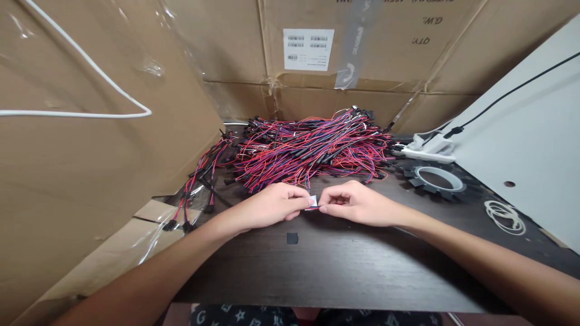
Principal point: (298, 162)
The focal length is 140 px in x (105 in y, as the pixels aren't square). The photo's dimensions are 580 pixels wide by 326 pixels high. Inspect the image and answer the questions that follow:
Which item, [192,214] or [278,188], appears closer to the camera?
[278,188]

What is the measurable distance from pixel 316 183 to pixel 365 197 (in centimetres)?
13.5

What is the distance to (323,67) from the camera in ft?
1.055

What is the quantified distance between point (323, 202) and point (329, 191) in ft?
0.091

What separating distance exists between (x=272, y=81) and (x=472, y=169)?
23.11 inches

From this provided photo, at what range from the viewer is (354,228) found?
0.236 metres

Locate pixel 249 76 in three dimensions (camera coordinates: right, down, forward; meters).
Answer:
(-0.125, -0.294, 0.365)

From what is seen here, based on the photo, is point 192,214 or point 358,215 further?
point 192,214

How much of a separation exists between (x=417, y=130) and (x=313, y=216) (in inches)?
18.71

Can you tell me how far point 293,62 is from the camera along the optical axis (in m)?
0.321

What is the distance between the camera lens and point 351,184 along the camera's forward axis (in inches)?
7.96

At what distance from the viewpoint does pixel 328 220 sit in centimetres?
24.5

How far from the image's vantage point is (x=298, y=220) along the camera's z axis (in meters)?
0.244

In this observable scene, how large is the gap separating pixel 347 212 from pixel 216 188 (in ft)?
0.869

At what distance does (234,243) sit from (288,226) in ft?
0.285

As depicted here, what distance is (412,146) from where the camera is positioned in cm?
37.9

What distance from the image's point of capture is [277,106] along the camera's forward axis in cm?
43.4

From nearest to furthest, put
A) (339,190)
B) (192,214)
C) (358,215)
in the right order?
(358,215)
(339,190)
(192,214)

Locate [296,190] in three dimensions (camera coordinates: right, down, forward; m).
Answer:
(-0.003, 0.056, 0.215)

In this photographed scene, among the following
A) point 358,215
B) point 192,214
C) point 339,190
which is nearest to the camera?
point 358,215

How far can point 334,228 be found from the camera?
0.236 meters

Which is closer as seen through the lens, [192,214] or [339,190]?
[339,190]

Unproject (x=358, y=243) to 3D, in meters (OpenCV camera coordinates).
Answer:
(0.092, 0.165, 0.219)
